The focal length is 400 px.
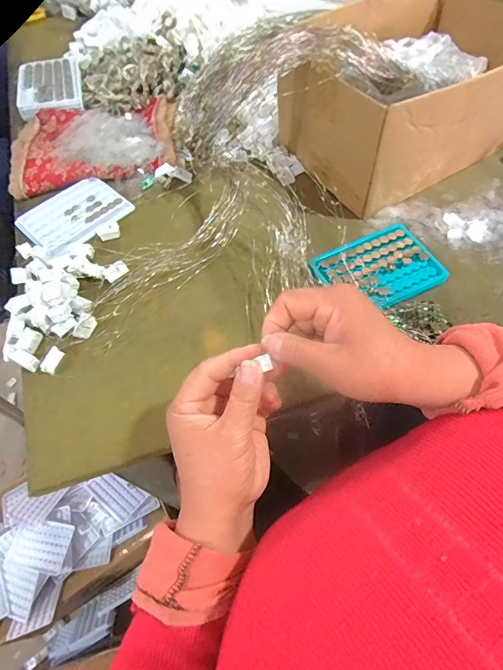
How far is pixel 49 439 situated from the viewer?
1.312 feet

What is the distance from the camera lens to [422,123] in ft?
1.429

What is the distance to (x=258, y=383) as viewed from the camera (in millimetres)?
287

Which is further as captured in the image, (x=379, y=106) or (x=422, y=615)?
(x=379, y=106)

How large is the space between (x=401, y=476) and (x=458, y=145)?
451 mm

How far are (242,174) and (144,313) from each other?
0.644ft

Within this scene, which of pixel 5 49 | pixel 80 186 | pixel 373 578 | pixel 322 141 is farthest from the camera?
pixel 5 49

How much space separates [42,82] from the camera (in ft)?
2.249

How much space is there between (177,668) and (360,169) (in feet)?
1.636

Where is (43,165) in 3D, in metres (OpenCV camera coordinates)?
(-0.298, -0.243, 0.597)

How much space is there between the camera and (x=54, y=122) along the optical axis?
25.64 inches

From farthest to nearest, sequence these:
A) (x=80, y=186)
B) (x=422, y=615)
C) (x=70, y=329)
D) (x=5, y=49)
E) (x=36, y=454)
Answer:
(x=5, y=49), (x=80, y=186), (x=70, y=329), (x=36, y=454), (x=422, y=615)

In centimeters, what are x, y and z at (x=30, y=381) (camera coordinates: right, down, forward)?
(-23.5, 5.0, 43.0)

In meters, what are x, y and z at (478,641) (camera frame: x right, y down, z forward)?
(0.091, 0.123, 0.149)

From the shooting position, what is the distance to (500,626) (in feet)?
0.490

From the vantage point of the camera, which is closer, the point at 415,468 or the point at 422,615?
the point at 422,615

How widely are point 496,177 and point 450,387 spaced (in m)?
0.437

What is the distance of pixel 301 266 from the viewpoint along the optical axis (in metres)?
0.440

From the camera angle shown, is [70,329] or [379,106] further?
[70,329]

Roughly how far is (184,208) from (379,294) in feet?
0.952

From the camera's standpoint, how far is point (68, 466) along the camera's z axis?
384 mm

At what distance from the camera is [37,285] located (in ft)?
1.506

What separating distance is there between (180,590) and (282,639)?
8.6cm
